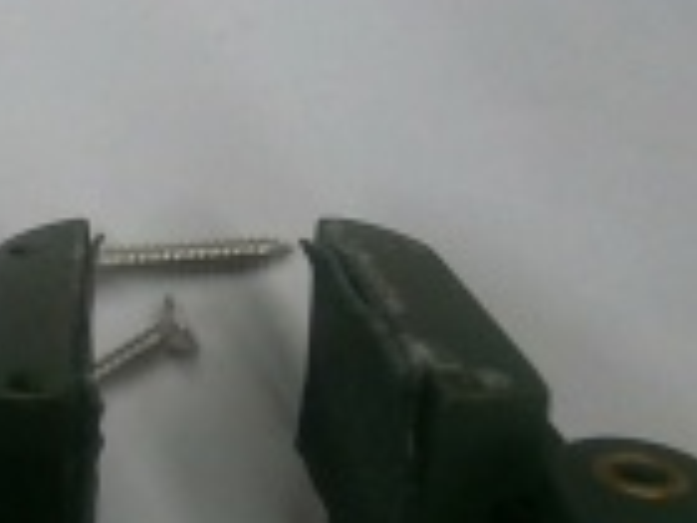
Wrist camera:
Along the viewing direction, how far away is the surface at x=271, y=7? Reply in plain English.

It's roughly 13.1 cm from the lens.

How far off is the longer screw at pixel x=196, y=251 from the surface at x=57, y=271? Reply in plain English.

Approximately 2.9 cm.

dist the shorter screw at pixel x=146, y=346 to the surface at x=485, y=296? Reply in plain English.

The distance is about 3.8 cm.

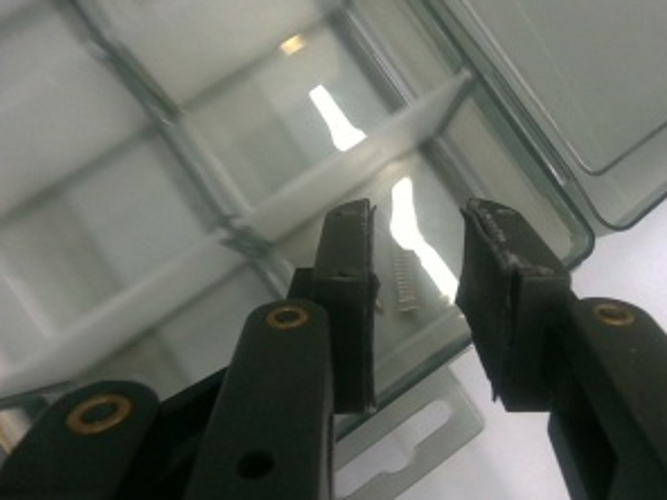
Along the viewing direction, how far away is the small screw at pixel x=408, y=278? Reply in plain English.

It's roughly 14.5 cm from the lens.

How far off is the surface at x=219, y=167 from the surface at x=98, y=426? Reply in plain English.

Approximately 10.1 cm.

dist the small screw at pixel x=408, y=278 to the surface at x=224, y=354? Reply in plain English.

The distance is about 5.8 cm.

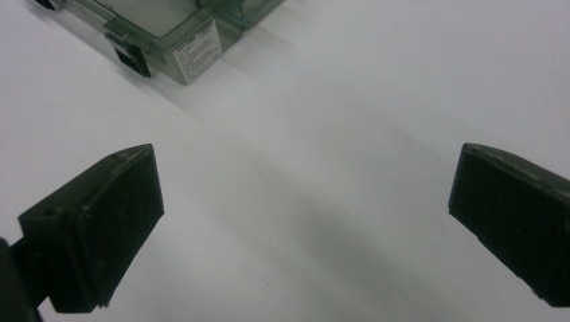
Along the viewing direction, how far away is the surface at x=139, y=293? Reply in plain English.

It's roughly 14.0 cm from the lens.

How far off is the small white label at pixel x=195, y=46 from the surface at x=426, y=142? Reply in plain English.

Approximately 15.0 cm.

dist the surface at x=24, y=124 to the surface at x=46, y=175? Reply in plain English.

The distance is about 4.5 cm.

